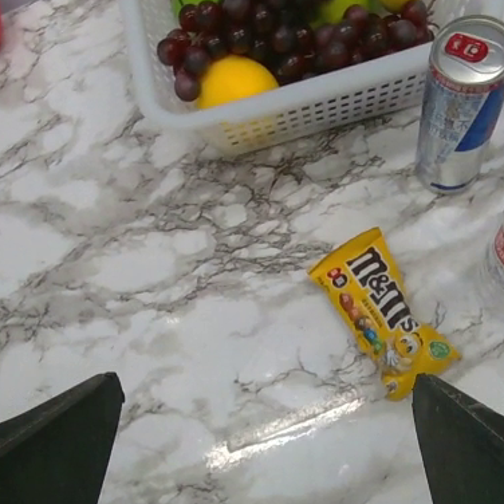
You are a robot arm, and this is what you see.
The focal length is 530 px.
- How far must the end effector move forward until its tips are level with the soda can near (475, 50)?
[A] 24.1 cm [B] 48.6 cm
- [A] 24.1 cm
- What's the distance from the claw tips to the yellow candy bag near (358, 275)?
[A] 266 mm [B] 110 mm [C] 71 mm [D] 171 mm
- [A] 266 mm
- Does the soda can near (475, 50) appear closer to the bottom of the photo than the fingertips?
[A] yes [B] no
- [B] no
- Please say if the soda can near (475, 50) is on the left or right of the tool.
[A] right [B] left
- [A] right
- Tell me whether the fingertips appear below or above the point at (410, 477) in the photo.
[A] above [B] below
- [A] above
